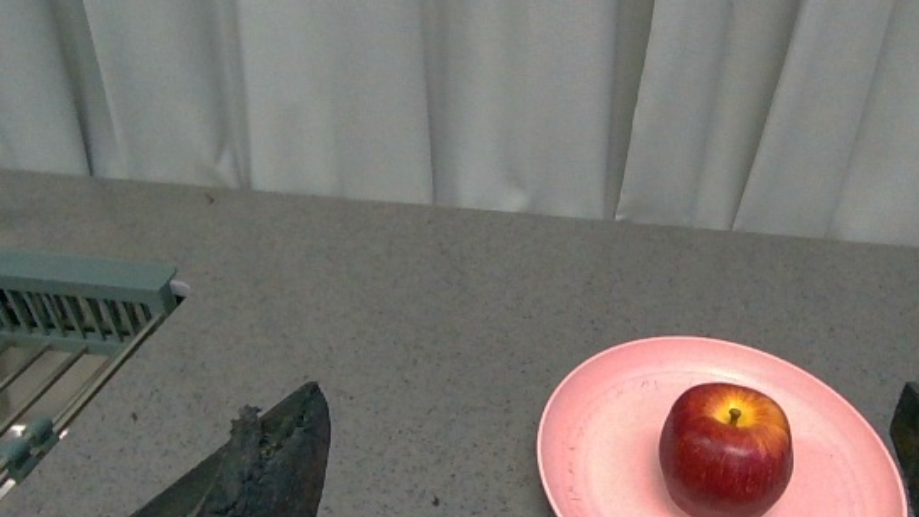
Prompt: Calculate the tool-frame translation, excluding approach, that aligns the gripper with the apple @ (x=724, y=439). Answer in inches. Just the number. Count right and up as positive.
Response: (+3.6, -7.8)

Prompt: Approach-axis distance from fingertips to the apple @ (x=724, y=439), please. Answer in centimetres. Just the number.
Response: 20.2

